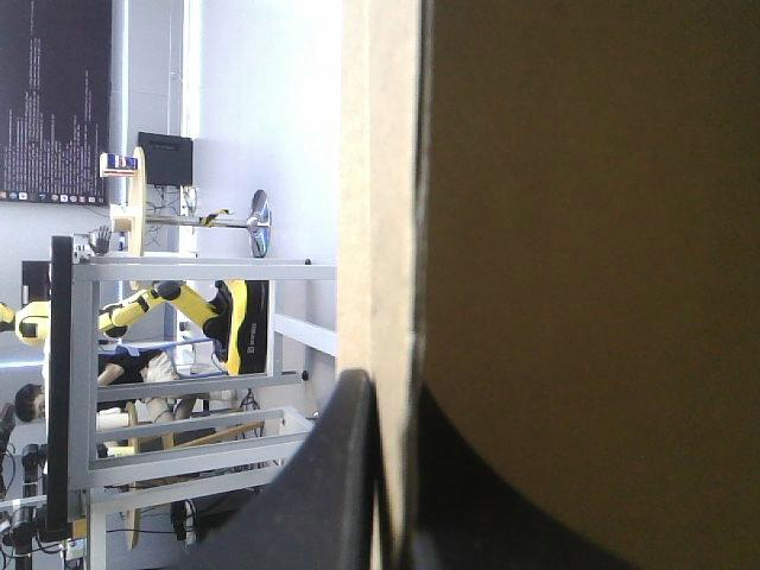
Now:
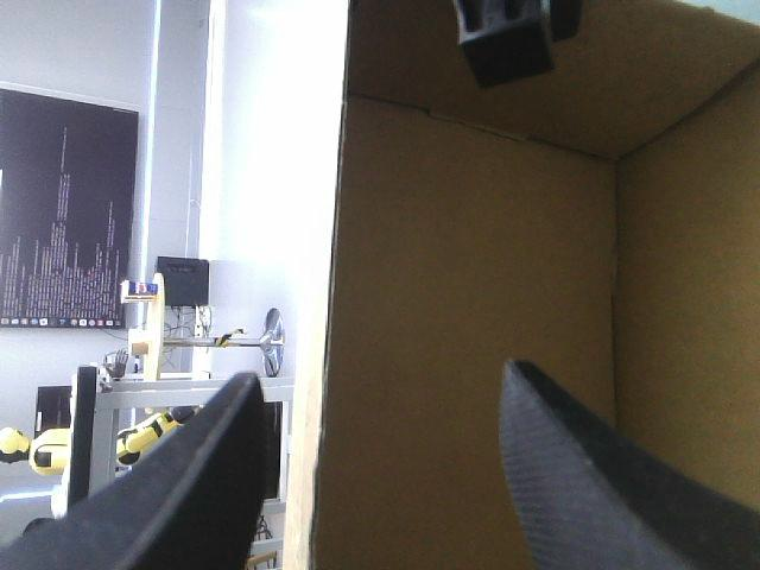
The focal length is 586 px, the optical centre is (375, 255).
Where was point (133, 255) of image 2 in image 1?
[113, 130]
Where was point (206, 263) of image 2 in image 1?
[189, 141]
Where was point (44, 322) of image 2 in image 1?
[23, 196]
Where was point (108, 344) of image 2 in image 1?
[91, 221]
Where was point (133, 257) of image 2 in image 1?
[113, 132]
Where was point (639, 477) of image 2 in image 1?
on the gripper
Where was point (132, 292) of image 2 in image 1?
[111, 166]
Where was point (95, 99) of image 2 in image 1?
out of view
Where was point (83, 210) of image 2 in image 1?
[57, 78]
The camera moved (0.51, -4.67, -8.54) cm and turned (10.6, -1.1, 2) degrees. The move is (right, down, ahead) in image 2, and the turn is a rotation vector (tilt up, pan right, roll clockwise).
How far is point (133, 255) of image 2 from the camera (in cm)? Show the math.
Match in image 1: (113, 130)
Lens distortion: small
With the camera's turn undone = (113, 130) rotated by (-10.6, 1.1, -2) degrees = (129, 249)
Shift in y = 249 − 255 = -6 px, too small to triangulate
Estimated depth ≈ 530.3 cm
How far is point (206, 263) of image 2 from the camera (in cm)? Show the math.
Match in image 1: (189, 141)
Lens distortion: small
With the camera's turn undone = (189, 141) rotated by (-10.6, 1.1, -2) degrees = (203, 257)
Shift in y = 257 − 263 = -6 px, too small to triangulate
Estimated depth ≈ 553.7 cm
